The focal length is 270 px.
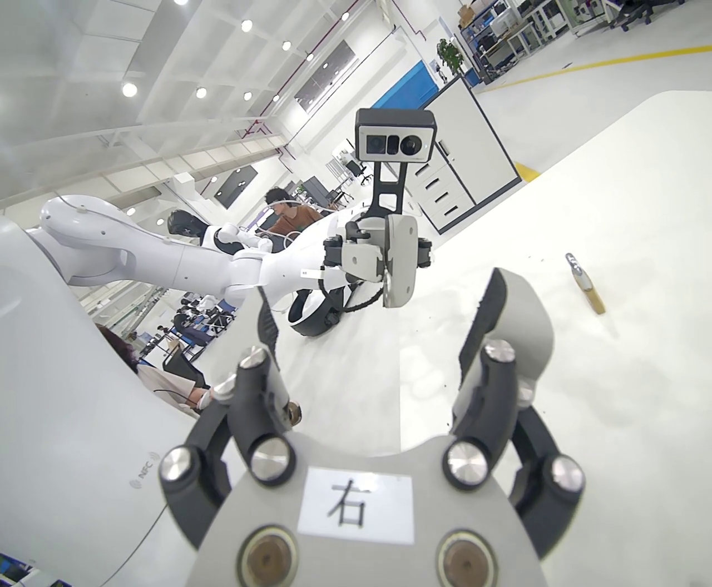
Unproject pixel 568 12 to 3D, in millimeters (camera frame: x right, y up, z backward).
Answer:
(3305, 4320, -3791)

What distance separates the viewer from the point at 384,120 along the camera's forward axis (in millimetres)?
213

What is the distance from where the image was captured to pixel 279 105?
19.137 feet

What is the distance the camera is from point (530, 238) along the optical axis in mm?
400

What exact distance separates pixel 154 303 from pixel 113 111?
310.1cm

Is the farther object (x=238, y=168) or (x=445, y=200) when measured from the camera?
(x=238, y=168)

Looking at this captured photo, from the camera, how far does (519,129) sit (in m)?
2.953

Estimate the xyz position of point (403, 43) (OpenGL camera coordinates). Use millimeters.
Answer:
(866, 5032, -5405)

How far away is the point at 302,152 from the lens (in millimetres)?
5993

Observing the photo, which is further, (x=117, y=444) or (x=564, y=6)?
(x=564, y=6)

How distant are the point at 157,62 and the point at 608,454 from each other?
5.261 meters

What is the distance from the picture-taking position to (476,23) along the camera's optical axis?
4640 millimetres

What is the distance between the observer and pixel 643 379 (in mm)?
190

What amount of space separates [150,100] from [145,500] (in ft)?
17.895

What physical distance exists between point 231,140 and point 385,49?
13.105ft

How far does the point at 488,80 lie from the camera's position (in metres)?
5.224

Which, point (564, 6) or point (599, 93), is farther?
point (564, 6)
